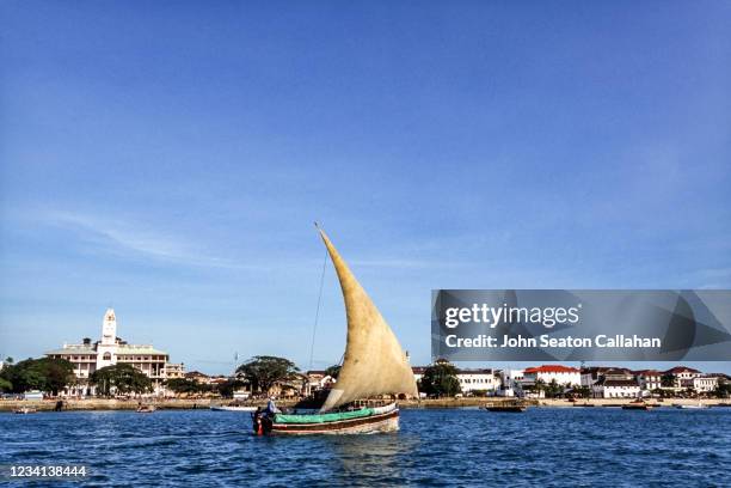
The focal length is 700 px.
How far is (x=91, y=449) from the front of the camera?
154ft

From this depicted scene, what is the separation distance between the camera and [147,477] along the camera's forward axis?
32938mm

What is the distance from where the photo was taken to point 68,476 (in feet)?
108

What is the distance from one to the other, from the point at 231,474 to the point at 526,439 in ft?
103

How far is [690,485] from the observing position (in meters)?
32.5

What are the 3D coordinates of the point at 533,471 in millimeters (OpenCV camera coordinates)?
(8630, 11701, 36094)

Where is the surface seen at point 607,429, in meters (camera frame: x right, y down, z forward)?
(25.67, 19.71, 74.50)

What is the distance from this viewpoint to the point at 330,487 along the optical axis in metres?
30.7

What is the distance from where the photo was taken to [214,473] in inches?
1383

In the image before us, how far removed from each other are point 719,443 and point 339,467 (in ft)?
119

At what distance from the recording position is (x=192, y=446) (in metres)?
49.2

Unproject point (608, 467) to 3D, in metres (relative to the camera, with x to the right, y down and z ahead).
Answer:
(13.26, 12.15, 38.28)

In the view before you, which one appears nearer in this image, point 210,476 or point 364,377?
point 210,476

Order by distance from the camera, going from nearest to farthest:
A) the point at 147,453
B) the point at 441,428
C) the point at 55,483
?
the point at 55,483
the point at 147,453
the point at 441,428

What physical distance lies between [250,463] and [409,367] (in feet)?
62.7

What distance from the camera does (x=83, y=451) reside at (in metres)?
45.1

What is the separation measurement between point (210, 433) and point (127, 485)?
33492 mm

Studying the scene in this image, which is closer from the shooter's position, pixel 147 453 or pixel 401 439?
pixel 147 453

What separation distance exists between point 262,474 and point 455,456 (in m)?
13.9

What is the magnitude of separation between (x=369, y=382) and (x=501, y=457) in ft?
42.7

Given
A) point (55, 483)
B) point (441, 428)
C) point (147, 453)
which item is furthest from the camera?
point (441, 428)

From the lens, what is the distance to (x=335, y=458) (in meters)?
40.2

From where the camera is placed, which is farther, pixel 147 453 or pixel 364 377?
pixel 364 377
